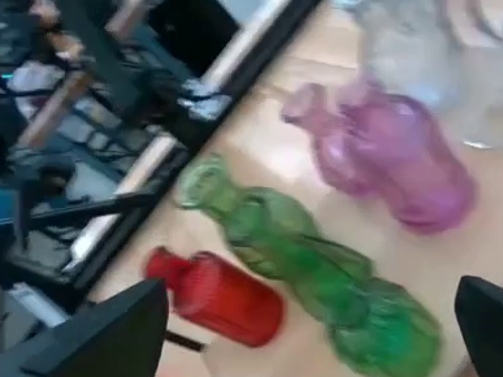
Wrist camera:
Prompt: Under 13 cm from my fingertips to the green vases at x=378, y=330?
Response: no

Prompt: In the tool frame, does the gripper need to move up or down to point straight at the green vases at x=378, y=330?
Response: down

